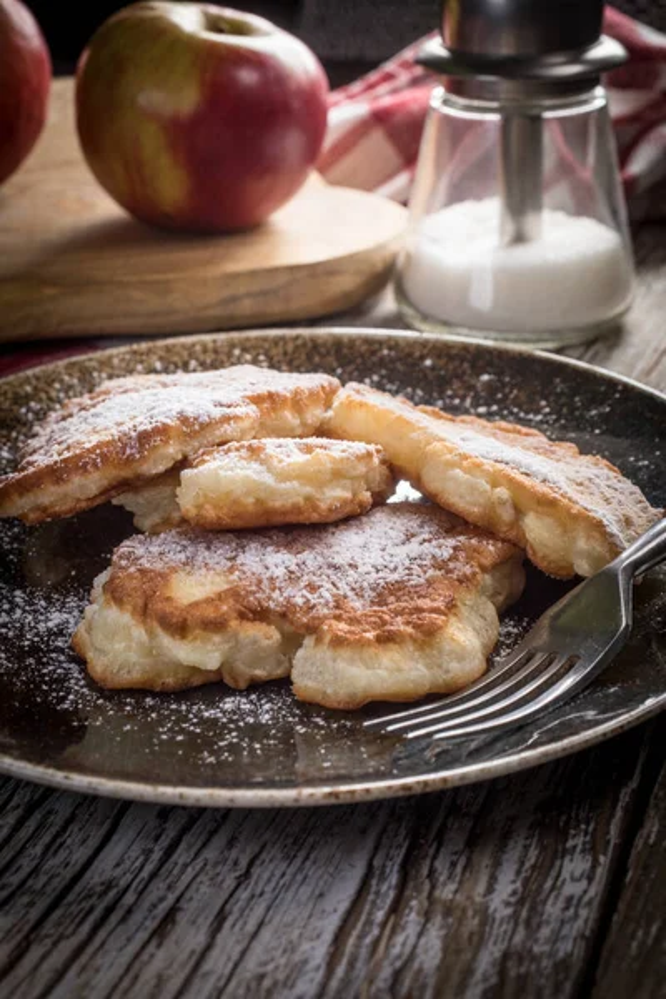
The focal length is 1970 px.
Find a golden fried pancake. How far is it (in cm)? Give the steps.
Location: (303, 606)
Endpoints: (77, 630), (520, 590)
Span in the image = √((520 − 77)² + (630 − 590)²) = 445 px
Physical span ≈ 10.5 cm
Distance from the camera = focal length × physical span / span in the image = 1970 × 10.5 / 445 = 46.5 cm
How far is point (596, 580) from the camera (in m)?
0.472
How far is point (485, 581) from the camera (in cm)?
48.2
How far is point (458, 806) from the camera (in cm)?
44.2
